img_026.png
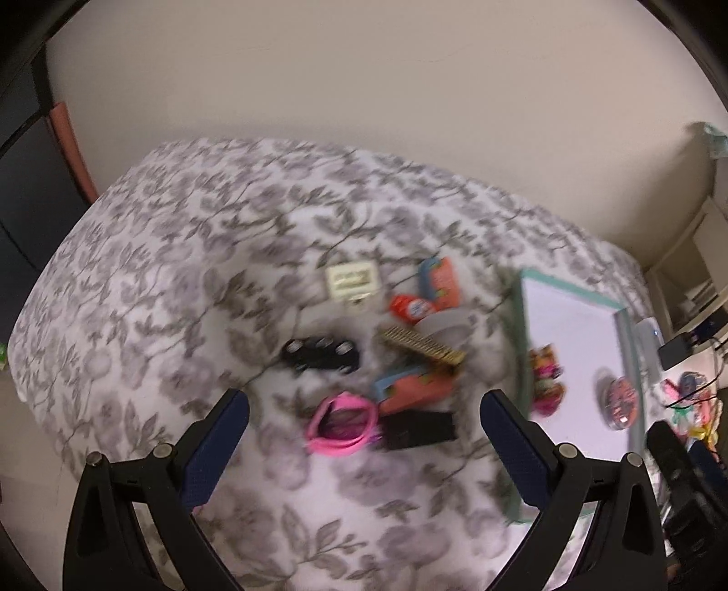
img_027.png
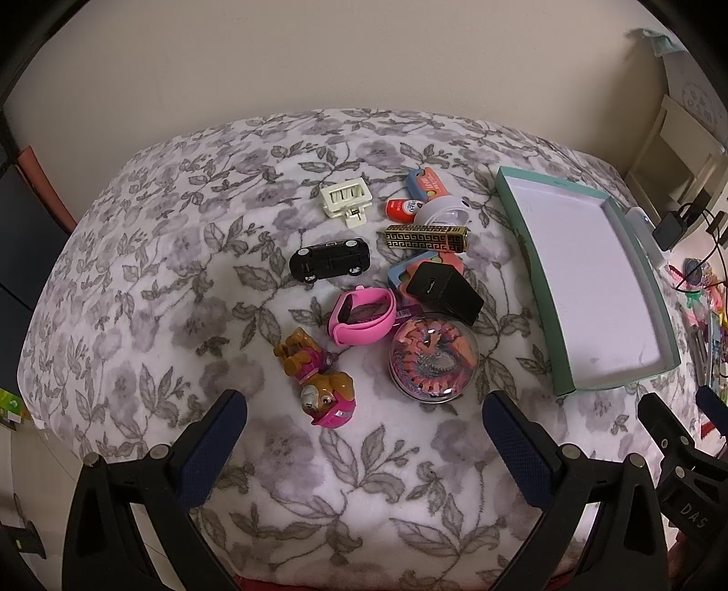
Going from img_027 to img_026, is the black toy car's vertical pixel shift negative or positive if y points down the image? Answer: positive
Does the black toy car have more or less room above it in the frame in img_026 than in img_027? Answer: more
